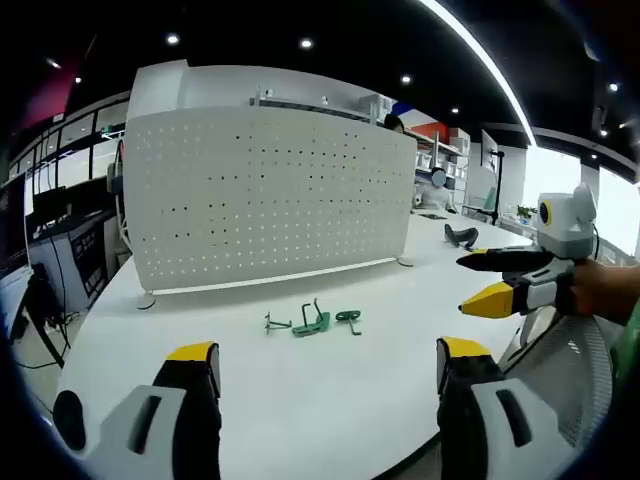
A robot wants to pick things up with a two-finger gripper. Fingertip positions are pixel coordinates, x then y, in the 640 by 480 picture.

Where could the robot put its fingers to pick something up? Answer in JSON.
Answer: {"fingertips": [[299, 310], [316, 331]]}

